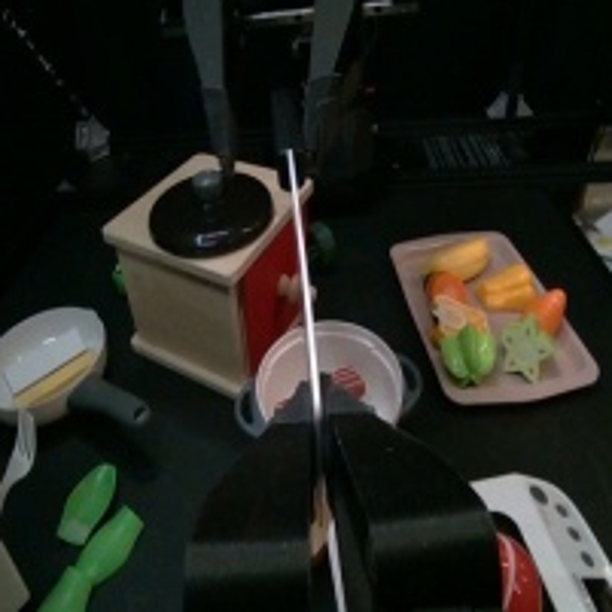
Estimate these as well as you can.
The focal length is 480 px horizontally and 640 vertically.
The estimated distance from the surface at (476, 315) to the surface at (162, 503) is 13.1 inches.
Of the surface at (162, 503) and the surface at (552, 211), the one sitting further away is the surface at (552, 211).
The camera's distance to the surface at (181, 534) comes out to 15.0 inches.
